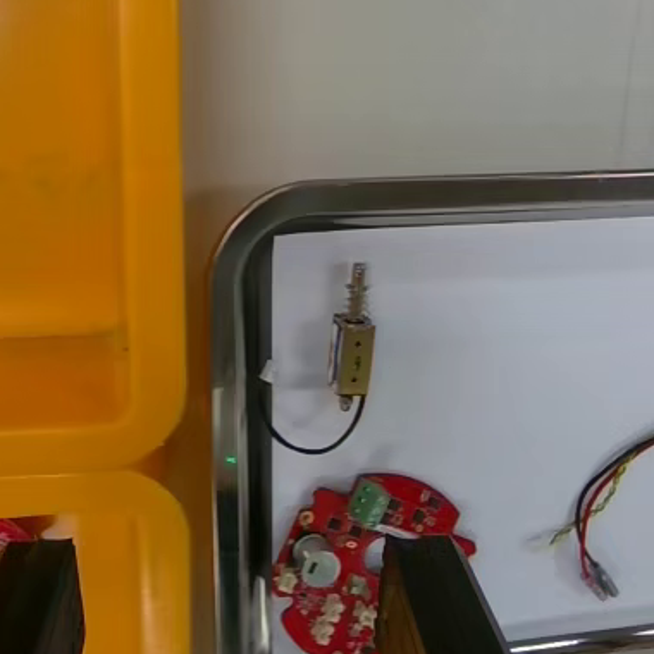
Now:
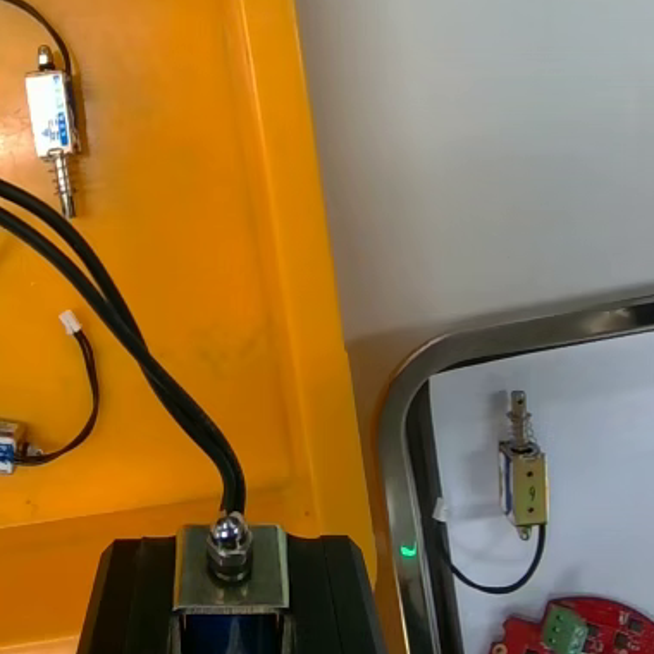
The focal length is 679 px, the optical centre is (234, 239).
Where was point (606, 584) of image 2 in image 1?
[415, 464]
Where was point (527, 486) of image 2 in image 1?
[354, 355]
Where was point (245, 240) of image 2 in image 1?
[101, 63]
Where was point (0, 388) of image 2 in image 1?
out of view
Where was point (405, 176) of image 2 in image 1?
[279, 23]
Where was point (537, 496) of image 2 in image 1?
[362, 367]
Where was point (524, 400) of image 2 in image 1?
[363, 272]
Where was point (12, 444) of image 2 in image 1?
out of view
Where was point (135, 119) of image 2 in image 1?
out of view
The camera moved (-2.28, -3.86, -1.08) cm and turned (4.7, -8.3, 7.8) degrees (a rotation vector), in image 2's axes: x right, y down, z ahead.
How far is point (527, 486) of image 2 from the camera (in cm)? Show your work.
Same point in image 1: (354, 355)
Lens distortion: small
Corrected for the turn = (354, 355) rotated by (-4.7, 8.3, -7.8) degrees = (481, 394)
Shift in y = 394 - 486 = -92 px
Pixels from centre = 394 - 239 = 155 px
Depth = (focal length * move down - pixels from centre * move ahead) / shift = (679 * (-3.86) - 155 * (-1.08)) / (-92) = (-2620.94 - (-167.4)) / (-92) = -2453.54 / (-92) = 26.7 cm
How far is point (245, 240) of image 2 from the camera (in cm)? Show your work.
Same point in image 1: (101, 63)
Lens distortion: small
Corrected for the turn = (101, 63) rotated by (-4.7, 8.3, -7.8) degrees = (184, 136)
Shift in y = 136 - 240 = -104 px
Pixels from centre = 136 - 239 = -103 px
Depth = (focal length * move down - pixels from centre * move ahead) / shift = (679 * (-3.86) - (-103) * (-1.08)) / (-104) = (-2620.94 - 111.24) / (-104) = -2732.18 / (-104) = 26.3 cm
